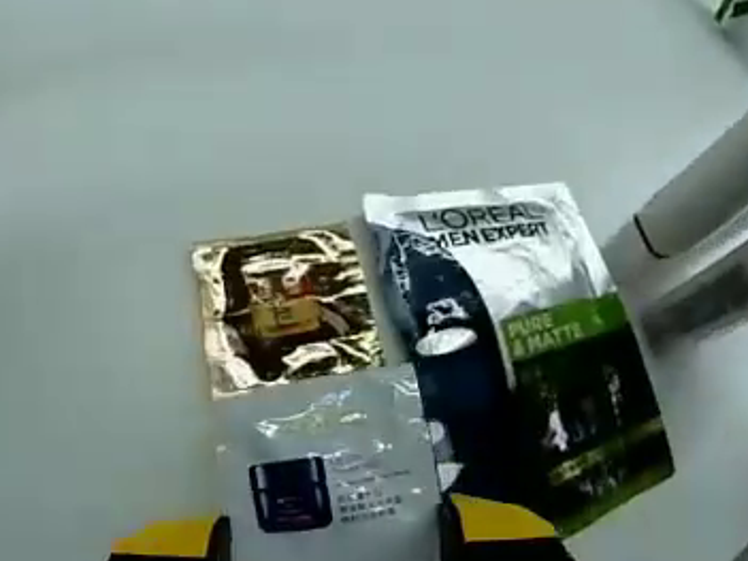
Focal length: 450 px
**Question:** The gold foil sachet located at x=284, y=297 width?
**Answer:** 0.063 metres

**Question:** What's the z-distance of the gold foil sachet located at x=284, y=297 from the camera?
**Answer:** 0.169 metres

